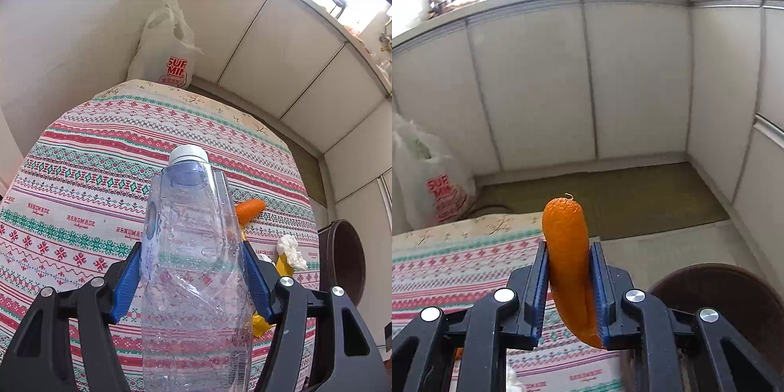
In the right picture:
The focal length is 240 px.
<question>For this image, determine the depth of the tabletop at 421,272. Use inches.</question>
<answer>15.3</answer>
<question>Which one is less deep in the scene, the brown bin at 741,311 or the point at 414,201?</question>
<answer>brown bin at 741,311</answer>
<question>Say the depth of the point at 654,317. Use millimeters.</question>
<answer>70</answer>
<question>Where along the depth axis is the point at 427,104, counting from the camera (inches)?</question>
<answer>30.0</answer>
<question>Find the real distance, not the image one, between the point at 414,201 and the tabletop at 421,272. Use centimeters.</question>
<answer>50.9</answer>
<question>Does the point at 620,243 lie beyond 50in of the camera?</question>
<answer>no</answer>
